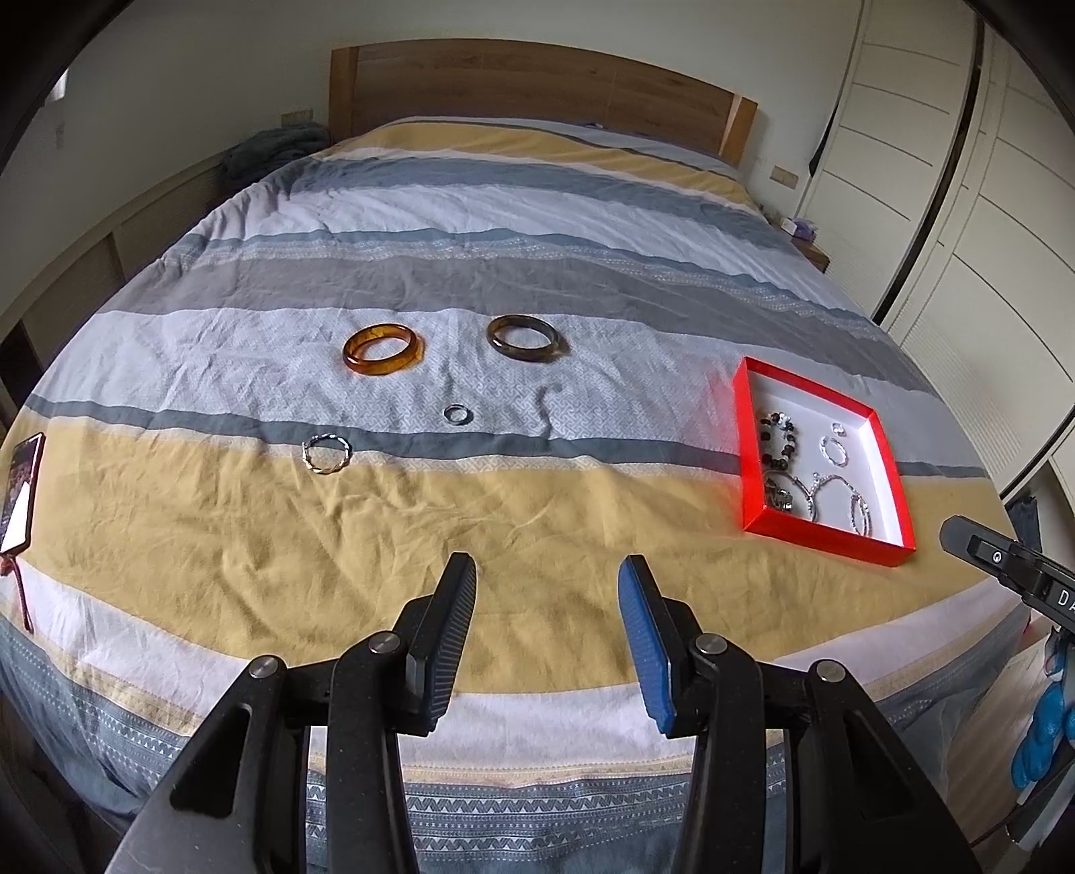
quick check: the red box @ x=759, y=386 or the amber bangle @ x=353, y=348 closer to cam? the amber bangle
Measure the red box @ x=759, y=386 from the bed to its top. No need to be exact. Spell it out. twenty-nine millimetres
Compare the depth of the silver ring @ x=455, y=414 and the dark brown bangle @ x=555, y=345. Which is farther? the dark brown bangle
